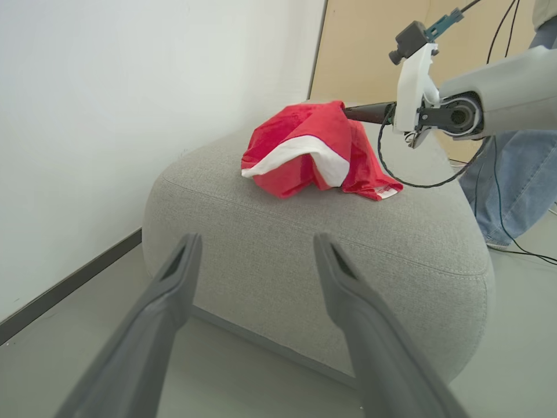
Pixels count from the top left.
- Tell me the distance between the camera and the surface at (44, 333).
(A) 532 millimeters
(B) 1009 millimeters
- (A)
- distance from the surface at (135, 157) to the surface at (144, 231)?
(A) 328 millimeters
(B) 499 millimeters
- (A)
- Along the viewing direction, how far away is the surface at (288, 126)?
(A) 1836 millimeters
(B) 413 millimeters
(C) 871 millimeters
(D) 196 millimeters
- (B)
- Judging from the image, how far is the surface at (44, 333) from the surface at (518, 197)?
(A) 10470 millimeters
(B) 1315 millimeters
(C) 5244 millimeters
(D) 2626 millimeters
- (B)
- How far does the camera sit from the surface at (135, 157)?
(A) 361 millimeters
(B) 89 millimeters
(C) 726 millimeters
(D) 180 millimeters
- (C)
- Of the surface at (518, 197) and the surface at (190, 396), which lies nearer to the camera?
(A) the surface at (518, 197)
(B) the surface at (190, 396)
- (B)
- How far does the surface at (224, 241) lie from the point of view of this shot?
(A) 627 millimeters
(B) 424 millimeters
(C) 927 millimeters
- (B)
